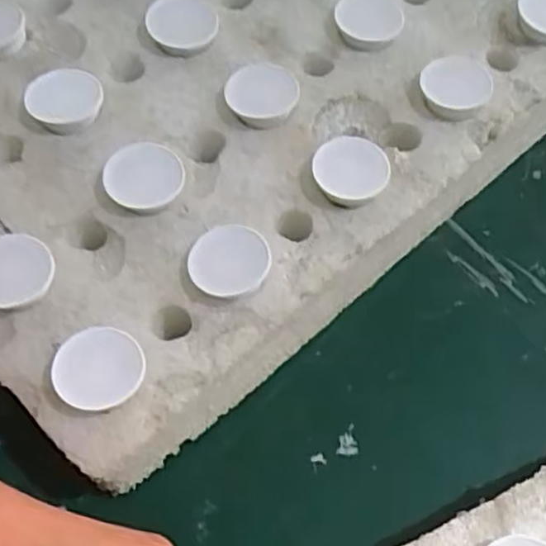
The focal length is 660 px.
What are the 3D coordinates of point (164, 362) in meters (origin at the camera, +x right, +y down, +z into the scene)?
(-0.044, 0.037, 0.275)

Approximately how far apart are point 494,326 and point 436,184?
2.91 inches

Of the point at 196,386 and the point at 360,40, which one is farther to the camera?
the point at 360,40

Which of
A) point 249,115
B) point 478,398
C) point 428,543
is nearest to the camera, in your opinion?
point 428,543

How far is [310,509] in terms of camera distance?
27.8cm

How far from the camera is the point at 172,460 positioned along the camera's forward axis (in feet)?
0.95

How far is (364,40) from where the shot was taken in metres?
0.34

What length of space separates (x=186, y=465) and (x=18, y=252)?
116 mm

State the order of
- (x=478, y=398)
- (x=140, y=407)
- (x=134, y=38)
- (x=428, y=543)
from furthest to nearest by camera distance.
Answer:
(x=134, y=38) > (x=478, y=398) > (x=140, y=407) > (x=428, y=543)

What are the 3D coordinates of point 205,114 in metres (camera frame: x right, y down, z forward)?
(-0.031, -0.074, 0.333)

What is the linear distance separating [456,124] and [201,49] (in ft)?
0.43

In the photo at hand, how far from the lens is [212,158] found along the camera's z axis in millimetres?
326

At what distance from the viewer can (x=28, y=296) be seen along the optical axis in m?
0.29

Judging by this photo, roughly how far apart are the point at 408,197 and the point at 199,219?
0.10 m

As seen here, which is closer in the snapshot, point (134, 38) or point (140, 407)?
point (140, 407)

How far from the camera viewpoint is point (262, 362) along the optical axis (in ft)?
0.96

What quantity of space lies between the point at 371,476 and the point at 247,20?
9.48 inches

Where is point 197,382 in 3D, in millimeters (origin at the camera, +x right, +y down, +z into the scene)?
(-30, 45, 271)

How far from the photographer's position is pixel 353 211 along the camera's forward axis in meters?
0.30

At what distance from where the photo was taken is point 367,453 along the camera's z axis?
286mm

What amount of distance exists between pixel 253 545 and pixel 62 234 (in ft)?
0.53

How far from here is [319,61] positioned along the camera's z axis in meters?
0.34
